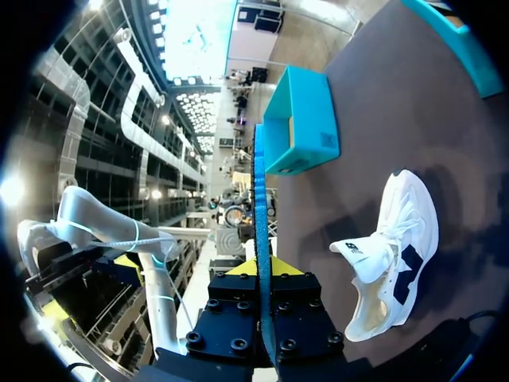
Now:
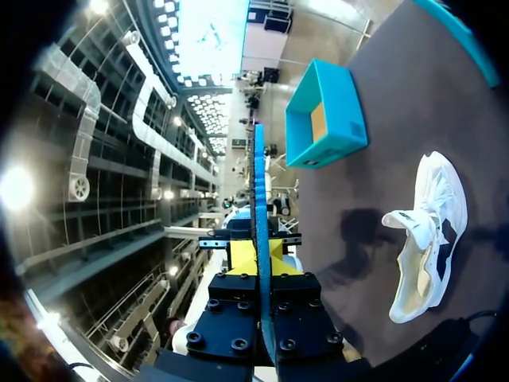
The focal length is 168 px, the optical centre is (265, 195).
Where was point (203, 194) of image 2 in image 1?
[191, 193]
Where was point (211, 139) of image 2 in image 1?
[198, 138]
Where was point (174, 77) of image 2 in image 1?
[163, 75]
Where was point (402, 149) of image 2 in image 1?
[372, 162]
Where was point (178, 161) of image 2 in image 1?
[166, 160]
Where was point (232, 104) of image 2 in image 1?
[221, 103]
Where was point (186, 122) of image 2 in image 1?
[174, 121]
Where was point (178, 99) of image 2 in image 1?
[167, 98]
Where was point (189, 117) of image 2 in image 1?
[178, 116]
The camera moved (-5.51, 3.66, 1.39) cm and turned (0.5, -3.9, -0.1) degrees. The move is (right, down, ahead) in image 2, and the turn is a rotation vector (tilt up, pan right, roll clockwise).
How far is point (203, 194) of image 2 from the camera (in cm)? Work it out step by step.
Same point in image 1: (191, 193)
Lens distortion: too large to triangulate
Depth ≈ 687.3 cm
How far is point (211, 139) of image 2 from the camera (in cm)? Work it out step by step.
Same point in image 1: (198, 138)
Lens distortion: too large to triangulate
Depth ≈ 664.5 cm
